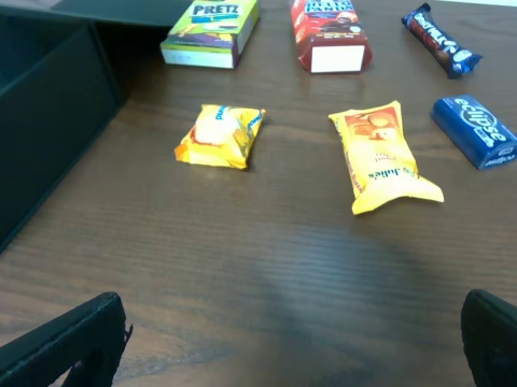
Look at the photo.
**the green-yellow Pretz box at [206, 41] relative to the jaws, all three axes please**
8.9 centimeters to the left / 6.3 centimeters up / 33.3 centimeters forward.

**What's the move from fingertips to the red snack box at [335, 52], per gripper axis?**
4.8 centimeters to the right / 5.3 centimeters up / 32.0 centimeters forward.

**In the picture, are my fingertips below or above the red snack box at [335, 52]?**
Below.

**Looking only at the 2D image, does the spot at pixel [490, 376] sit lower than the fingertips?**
Yes.

